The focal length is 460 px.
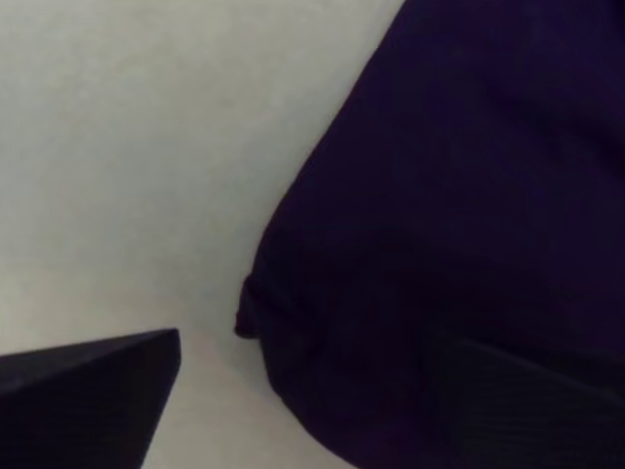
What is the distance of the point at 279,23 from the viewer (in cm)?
15.1

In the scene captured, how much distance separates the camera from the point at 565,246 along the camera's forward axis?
0.13 meters

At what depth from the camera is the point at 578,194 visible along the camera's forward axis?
130 millimetres

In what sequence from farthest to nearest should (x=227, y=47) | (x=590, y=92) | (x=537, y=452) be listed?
(x=227, y=47) → (x=590, y=92) → (x=537, y=452)

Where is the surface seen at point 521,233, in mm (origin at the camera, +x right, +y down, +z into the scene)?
(65, 0, 133)

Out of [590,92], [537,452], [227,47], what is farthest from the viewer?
[227,47]

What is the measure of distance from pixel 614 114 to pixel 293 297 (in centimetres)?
12.0

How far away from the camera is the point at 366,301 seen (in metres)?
0.14

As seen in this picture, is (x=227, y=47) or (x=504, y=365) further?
(x=227, y=47)

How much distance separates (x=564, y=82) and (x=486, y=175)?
0.04 metres

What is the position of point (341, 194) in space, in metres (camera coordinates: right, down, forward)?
(0.009, -0.012, 0.140)

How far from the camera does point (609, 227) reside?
5.06 inches

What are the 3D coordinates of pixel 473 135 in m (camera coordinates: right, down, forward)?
(0.050, -0.030, 0.134)

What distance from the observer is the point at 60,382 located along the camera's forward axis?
0.199 ft

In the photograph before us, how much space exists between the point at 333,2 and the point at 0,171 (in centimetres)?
15.3

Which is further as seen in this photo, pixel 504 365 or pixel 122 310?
pixel 122 310

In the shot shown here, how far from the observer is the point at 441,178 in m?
0.14

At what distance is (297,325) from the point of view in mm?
139

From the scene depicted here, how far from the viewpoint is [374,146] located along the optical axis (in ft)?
0.46

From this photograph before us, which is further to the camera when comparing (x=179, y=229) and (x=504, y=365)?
(x=179, y=229)

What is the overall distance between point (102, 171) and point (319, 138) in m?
0.08

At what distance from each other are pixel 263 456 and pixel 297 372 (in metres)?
0.04

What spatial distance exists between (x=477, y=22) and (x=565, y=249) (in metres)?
0.08
